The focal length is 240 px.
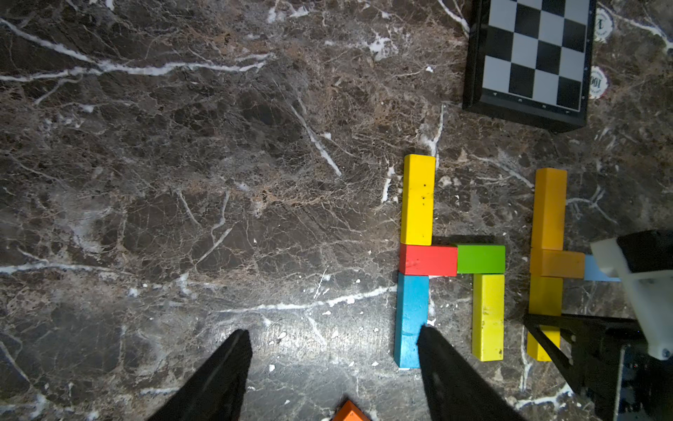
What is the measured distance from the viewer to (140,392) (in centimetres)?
21.7

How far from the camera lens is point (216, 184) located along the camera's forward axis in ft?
0.760

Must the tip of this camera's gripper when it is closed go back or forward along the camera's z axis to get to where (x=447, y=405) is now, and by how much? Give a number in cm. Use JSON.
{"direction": "back", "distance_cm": 1.7}

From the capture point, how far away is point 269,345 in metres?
0.236

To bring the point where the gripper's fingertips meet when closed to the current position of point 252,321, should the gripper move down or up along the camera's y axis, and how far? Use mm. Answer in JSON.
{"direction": "down", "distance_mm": 58}

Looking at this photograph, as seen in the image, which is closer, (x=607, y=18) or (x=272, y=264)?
(x=272, y=264)

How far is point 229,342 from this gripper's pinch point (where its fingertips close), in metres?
0.038

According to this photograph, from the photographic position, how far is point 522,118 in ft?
0.895

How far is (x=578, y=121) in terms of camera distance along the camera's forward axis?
0.878 ft

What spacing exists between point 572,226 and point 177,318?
1.518 ft

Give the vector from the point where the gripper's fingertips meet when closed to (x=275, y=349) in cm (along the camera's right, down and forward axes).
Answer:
(-5.6, 8.6, 14.2)

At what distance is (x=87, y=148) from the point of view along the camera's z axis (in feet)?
0.704

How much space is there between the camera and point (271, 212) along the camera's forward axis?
240 millimetres

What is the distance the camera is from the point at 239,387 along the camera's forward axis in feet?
0.279

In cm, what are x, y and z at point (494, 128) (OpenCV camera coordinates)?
(19.6, -8.6, 28.3)

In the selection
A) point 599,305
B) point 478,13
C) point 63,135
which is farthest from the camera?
point 599,305

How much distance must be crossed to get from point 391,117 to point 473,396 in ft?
0.806

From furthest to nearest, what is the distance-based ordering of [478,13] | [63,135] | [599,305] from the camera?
[599,305] > [478,13] > [63,135]

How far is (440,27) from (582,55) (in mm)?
163

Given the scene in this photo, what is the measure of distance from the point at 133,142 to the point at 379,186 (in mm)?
243

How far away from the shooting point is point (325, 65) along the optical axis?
25.2 centimetres

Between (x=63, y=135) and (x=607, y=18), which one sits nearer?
(x=63, y=135)

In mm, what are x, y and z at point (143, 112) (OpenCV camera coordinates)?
(-177, -82, 223)

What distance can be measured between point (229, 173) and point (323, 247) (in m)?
0.117

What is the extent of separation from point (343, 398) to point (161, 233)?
0.240 m

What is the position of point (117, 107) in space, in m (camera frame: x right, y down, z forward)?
(-0.199, -0.085, 0.219)

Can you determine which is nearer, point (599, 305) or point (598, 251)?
point (598, 251)
